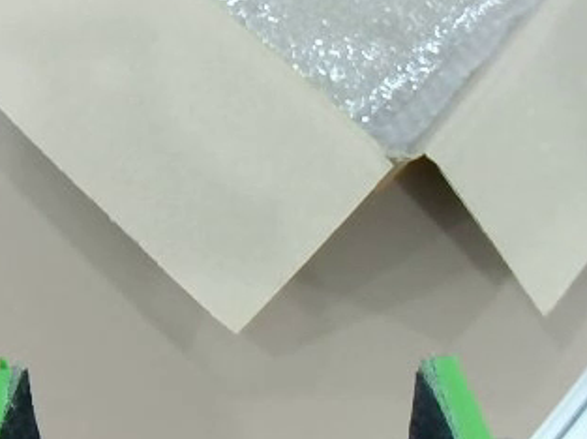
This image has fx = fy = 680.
From the viewpoint of this photo, the open cardboard box at (143, 145) is 339 millimetres away.
Of the two, pixel (225, 149) and pixel (15, 293), the one nearest the camera is pixel (225, 149).
The depth of pixel (291, 209) is 326 millimetres.
Of pixel (92, 53) and pixel (396, 68), the one in front from the camera's view is pixel (92, 53).
The image puts pixel (479, 175) at a depth of 318 millimetres.
Seen from the camera, pixel (449, 21) lies at a depth of 418 millimetres.
